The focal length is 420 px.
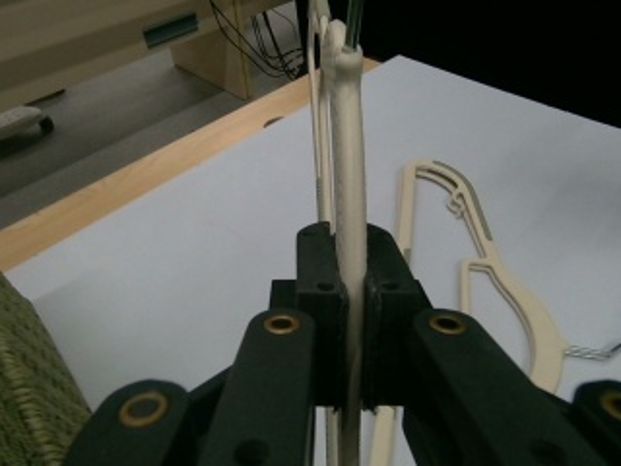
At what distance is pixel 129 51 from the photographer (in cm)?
137.5

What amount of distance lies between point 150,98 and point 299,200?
5.399 feet

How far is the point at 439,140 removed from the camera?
20.25 inches

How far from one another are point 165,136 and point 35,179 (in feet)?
1.59

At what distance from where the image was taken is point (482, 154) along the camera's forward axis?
493 millimetres

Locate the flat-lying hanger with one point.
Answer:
(507, 282)

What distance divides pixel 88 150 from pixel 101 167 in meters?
0.15

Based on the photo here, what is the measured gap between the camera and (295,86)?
660mm

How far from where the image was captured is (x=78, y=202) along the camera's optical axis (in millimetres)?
490

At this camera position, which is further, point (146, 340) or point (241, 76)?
point (241, 76)

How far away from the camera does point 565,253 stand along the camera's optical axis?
38.7 centimetres

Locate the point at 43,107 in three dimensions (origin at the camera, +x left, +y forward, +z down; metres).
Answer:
(1.183, 1.819, -0.555)

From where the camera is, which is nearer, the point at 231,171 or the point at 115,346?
the point at 115,346

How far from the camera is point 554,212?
0.42 meters

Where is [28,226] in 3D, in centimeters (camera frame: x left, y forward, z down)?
(31.8, 46.2, -0.8)

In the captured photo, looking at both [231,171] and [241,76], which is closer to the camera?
[231,171]

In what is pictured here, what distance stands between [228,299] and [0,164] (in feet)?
5.41

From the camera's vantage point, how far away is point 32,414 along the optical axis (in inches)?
7.31
